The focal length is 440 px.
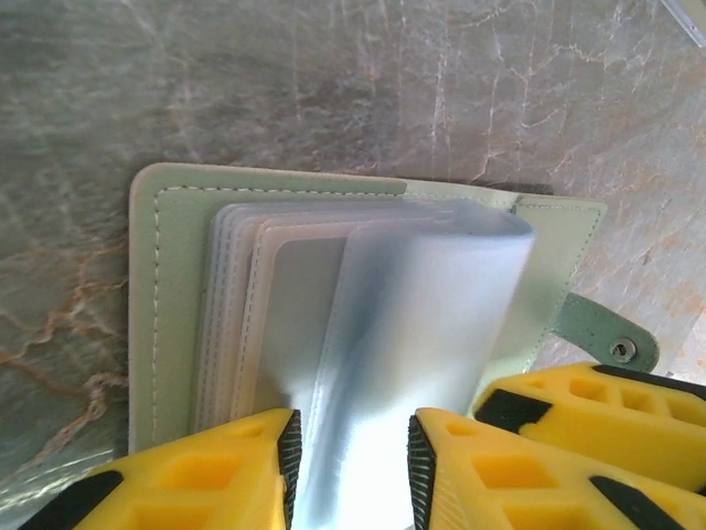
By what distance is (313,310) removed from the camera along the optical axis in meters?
0.086

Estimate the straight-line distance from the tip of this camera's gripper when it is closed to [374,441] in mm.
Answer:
11

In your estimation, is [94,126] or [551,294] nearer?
[94,126]

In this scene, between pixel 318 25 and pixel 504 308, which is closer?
pixel 318 25

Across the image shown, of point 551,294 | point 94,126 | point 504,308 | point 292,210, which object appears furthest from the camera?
point 551,294

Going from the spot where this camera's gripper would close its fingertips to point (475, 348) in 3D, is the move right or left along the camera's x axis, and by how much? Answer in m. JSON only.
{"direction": "right", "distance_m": 0.030}

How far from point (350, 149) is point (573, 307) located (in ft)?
0.465

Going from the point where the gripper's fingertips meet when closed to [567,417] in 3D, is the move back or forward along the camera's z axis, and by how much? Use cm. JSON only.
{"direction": "forward", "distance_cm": 2.4}

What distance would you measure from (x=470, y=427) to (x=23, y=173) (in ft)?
0.264

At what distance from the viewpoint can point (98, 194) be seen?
0.208 ft

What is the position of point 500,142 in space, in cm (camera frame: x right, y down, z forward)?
(4.2, -3.4, 12.0)

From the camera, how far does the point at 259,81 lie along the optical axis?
0.071 meters

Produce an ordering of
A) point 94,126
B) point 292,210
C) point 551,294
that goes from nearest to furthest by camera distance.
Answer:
point 94,126 → point 292,210 → point 551,294

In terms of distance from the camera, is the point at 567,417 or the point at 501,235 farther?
the point at 567,417

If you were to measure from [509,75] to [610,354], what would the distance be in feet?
0.389

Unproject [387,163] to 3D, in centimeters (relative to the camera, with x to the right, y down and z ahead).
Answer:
(0.9, -2.3, 9.7)

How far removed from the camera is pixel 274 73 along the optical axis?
7.2cm

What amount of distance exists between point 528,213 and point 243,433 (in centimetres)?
11.2

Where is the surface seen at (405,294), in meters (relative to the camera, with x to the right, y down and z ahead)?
(0.011, 0.006, 0.085)

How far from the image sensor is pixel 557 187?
153 mm

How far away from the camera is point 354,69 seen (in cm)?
8.1

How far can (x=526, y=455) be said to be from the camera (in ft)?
0.227

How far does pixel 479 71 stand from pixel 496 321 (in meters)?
0.060

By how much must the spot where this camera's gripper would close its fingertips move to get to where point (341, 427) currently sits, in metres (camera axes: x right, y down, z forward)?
(-0.003, 0.003, 0.006)

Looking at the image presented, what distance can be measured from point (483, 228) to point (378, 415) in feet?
0.157

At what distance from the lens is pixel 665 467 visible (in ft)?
0.360

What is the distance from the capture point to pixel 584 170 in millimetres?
160
